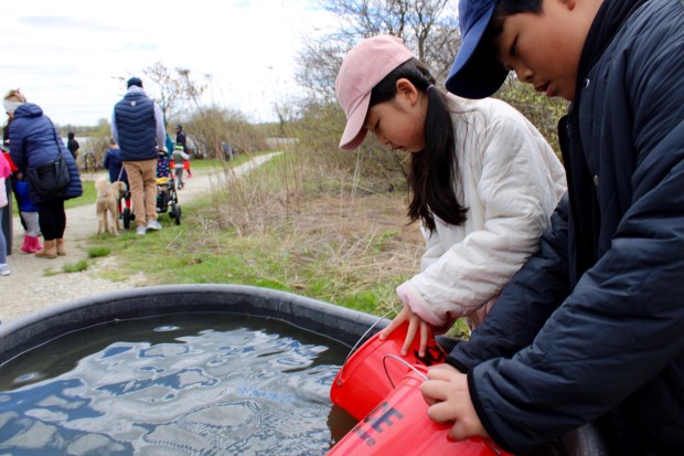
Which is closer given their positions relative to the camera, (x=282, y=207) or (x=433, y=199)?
(x=433, y=199)

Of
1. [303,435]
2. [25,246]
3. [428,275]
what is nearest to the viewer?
[428,275]

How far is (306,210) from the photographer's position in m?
7.88

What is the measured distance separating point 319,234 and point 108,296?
2.92 m

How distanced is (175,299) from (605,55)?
11.2 feet

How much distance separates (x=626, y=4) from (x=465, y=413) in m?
0.89

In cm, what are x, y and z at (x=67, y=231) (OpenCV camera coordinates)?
(-433, 5, 884)

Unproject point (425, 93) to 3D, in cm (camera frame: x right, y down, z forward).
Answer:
(30, -49, 204)

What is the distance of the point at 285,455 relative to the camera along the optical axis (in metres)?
2.29

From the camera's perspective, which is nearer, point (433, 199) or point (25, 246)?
point (433, 199)

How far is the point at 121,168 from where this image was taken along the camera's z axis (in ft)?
29.3

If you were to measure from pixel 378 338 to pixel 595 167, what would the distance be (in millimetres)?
1093

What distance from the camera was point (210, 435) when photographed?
247 centimetres

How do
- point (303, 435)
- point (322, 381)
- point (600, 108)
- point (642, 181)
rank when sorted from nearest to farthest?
point (642, 181), point (600, 108), point (303, 435), point (322, 381)

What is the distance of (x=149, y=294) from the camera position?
12.7 feet

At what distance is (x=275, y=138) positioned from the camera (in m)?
8.64

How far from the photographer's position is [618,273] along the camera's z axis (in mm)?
939

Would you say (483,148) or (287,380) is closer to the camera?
(483,148)

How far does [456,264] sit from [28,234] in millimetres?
6933

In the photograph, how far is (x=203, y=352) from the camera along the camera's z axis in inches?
133

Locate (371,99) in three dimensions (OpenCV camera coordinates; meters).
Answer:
(0.11, -0.47, 2.04)

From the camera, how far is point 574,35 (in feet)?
3.90

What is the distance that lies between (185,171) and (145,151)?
11684mm
